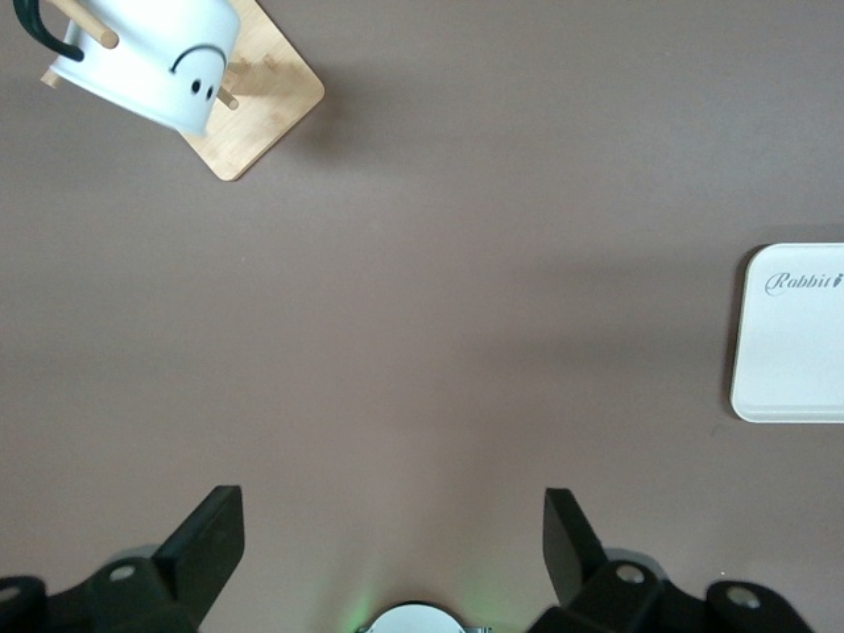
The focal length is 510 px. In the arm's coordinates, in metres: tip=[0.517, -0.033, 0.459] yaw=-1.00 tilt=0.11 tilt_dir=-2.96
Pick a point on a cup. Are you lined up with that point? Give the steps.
Cup: at (162, 73)
Spot straight below the gripper: (433, 300)
Offset right in the picture ≈ -0.152 m
Offset up in the picture ≈ 0.185 m
Picture right, in the arm's axes = (cos(yaw), sin(yaw)) = (cos(-1.00), sin(-1.00)) = (0.540, -0.841)
Picture up, in the arm's axes = (-sin(yaw), cos(yaw)) = (0.841, 0.540)
Move = offset right * picture right + offset up * picture up = -0.152 * (0.540, -0.841) + 0.185 * (0.841, 0.540) = (0.074, 0.228) m
Goal = tip + move = (0.517, -0.033) + (0.074, 0.228) = (0.591, 0.195) m
Distance to move = sqrt(0.074^2 + 0.228^2) = 0.240 m
Lined up (within 0.02 m)? 0.240 >= 0.02, so no
